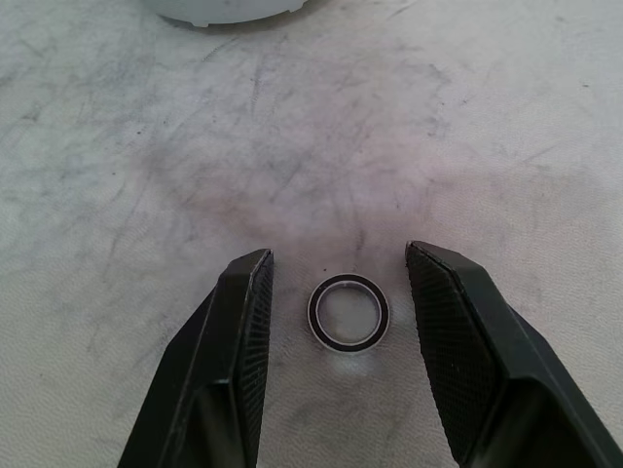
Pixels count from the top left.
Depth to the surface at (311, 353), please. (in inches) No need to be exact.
4in
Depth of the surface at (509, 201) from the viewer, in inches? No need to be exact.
4in
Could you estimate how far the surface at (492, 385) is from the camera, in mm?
59mm
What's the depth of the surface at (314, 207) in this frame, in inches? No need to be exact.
4in
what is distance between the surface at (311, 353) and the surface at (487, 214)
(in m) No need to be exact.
0.06m
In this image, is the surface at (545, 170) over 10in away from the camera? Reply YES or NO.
NO
